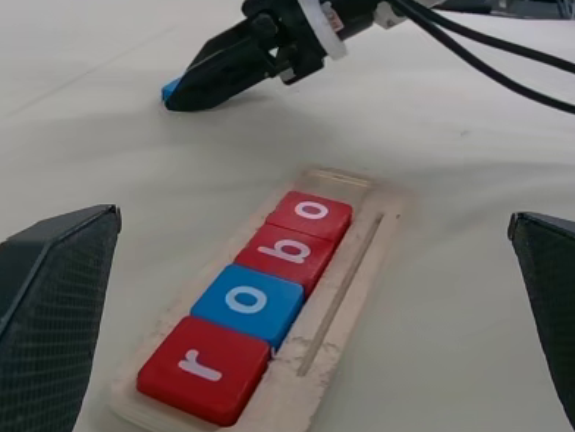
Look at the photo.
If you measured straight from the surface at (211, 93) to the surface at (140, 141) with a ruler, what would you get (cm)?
about 5.8 cm
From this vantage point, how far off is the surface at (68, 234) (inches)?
about 3.2 in
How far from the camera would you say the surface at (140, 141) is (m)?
about 0.366 m
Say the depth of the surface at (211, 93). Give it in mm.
about 383 mm
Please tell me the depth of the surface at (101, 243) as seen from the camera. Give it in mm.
about 93 mm
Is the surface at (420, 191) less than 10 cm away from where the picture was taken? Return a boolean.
false
